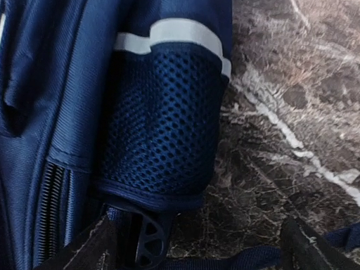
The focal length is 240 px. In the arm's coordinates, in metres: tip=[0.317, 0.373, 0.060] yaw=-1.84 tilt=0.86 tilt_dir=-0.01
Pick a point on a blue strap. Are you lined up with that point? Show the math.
Blue strap: at (232, 264)
Spot straight below the gripper: (220, 221)
Gap right in the image ≈ 0.009 m
Gap up in the image ≈ -0.025 m
Image right, in the arm's axes = (cos(yaw), sin(yaw)) = (cos(-1.84), sin(-1.84)) = (-0.266, -0.964)
Image up, in the arm's axes = (-sin(yaw), cos(yaw)) = (0.964, -0.266)
Move = gap right * image right + gap up * image up = 0.009 * (-0.266, -0.964) + (-0.025) * (0.964, -0.266) = (-0.026, -0.002) m
Goal = tip + move = (0.317, 0.373) + (-0.026, -0.002) = (0.291, 0.371) m
Distance to move = sqrt((-0.026)^2 + (-0.002)^2) = 0.026 m
Lined up (within 0.02 m)? 0.026 >= 0.02, so no
